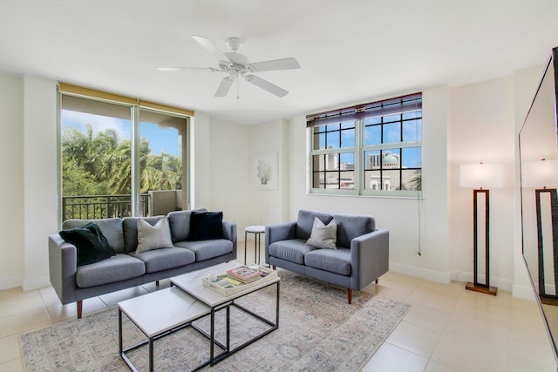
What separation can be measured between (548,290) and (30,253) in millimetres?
4587

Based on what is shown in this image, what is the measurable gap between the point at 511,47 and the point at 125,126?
4.81m

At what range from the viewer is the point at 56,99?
3389 mm

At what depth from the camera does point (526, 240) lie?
1798 mm

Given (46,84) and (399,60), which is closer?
(399,60)

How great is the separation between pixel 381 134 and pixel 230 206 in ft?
10.5

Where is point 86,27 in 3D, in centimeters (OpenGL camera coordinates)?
(-157, 129, -219)

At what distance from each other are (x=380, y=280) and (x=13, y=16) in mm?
4448

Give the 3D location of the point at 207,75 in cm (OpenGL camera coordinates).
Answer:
(-85, 130, -316)

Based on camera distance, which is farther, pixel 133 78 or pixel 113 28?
pixel 133 78

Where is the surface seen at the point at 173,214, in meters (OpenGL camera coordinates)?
(-1.47, -0.40, -3.73)

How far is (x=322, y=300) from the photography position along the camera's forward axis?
9.37ft

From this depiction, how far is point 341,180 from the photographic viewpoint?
456cm

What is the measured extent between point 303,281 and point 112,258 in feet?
7.21

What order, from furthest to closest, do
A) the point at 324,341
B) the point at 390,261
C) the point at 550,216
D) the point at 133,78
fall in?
the point at 390,261
the point at 133,78
the point at 324,341
the point at 550,216

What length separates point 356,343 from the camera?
211cm

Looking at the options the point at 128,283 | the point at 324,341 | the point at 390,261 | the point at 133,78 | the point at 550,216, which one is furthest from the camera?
the point at 390,261

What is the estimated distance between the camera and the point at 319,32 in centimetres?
227

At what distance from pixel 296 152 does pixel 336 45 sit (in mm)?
2591

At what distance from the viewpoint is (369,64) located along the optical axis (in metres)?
2.87

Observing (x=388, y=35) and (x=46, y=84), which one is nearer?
(x=388, y=35)

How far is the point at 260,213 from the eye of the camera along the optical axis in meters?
5.70

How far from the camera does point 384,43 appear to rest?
2.43 metres
